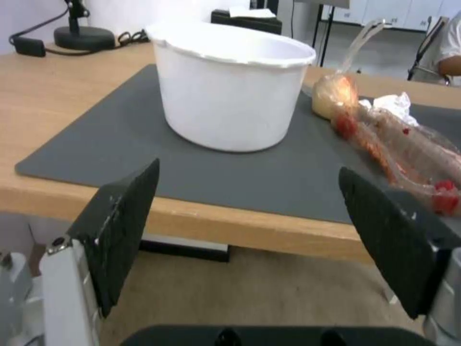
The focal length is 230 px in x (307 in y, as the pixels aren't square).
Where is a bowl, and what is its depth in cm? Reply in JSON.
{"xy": [230, 96], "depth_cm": 25.9}
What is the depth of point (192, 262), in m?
1.180
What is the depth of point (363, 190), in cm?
10.6
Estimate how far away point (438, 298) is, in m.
0.075
